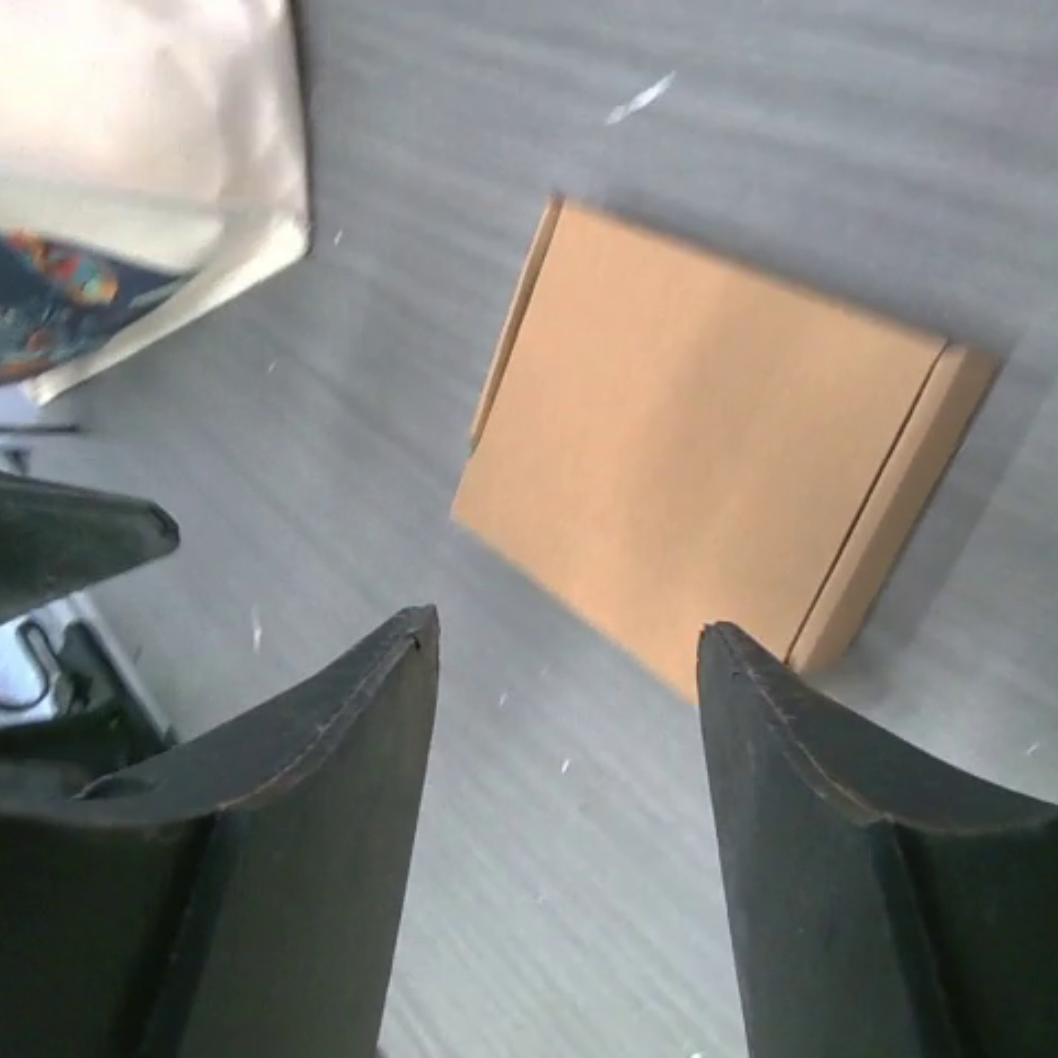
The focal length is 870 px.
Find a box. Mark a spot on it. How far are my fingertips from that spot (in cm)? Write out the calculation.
Where the fingertips would meet: at (564, 632), depth ≈ 14.9 cm
Box: at (713, 441), depth ≈ 22.1 cm
Ahead = object depth − fingertip depth = 22.1 − 14.9 = 7.2 cm
Right of the fingertips ≈ 3.7 cm
Down from the fingertips ≈ -4.0 cm
Distance = √(ahead² + right² + down²) = √(7.2² + 3.7² + (-4.0)²) = 9.0 cm
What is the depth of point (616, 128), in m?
0.271
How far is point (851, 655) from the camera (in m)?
0.224
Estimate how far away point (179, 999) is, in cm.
6.2
